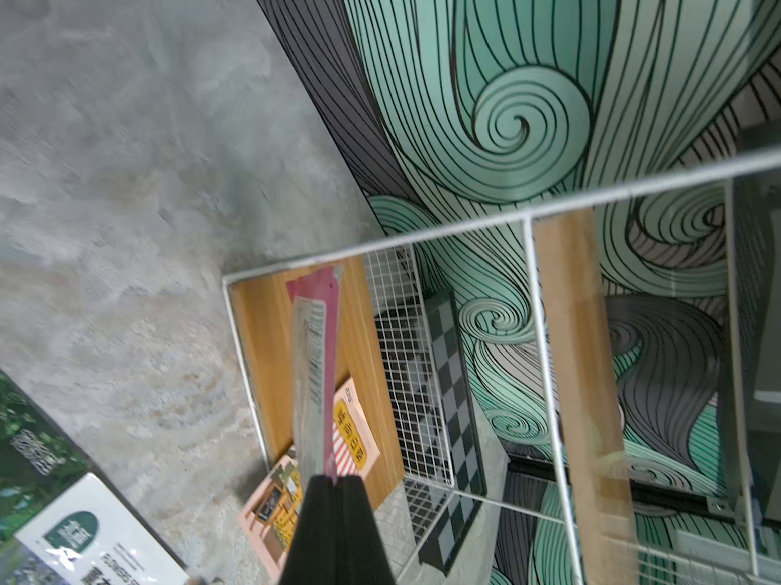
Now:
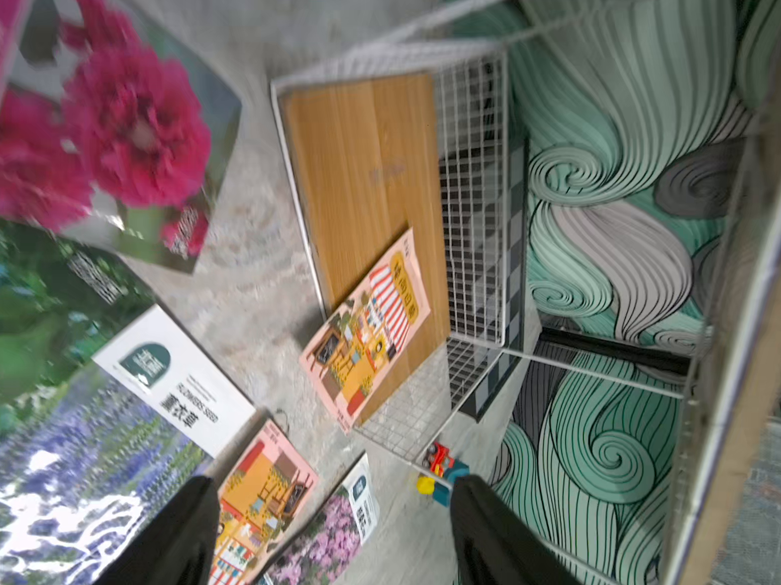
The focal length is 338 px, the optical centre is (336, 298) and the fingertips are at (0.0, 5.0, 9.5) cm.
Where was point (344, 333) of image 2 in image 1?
[287, 486]
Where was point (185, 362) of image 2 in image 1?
[114, 529]
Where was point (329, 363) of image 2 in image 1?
[271, 520]
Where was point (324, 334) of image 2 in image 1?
[266, 489]
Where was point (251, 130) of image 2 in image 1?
[203, 311]
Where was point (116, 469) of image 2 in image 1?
out of view
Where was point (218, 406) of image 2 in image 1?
[146, 576]
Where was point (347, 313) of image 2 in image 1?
[289, 465]
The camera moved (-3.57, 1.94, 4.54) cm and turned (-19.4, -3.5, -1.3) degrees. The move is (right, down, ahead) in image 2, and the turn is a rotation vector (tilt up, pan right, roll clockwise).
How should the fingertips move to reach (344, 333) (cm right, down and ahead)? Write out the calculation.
In image 1: (287, 486)
Lens distortion: small
Without the rotation = (287, 486) rotated by (19.4, 3.5, 1.3) degrees = (310, 354)
Disparity in x = 310 - 344 = -34 px
Pixels from centre = 310 - 336 = -26 px
Depth = (focal length * move right - pixels from centre * move ahead) / disparity = (338 * (-3.57) - (-26) * 4.54) / (-34) = (-1206.66 - (-118.04)) / (-34) = -1088.62 / (-34) = 32.0 cm
Right of the camera: about 0.7 cm
Down from the camera: about 3.1 cm
From the fingertips = (right, down, depth) - fingertips = (0.7, 3.1, 32.0) - (0.0, 5.0, 9.5) = (0.7, -1.9, 22.5) cm
Would closing now pinch that exact spot? no
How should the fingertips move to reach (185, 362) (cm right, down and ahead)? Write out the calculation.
In image 1: (114, 529)
Lens distortion: small, but non-square pixels can throw off triangulation
Estimated depth: about 22.3 cm
Right of the camera: about -10.0 cm
Down from the camera: about 3.9 cm
From the fingertips = (right, down, depth) - fingertips = (-10.0, 3.9, 22.3) - (0.0, 5.0, 9.5) = (-10.0, -1.1, 12.8) cm
Would closing now pinch that exact spot? no
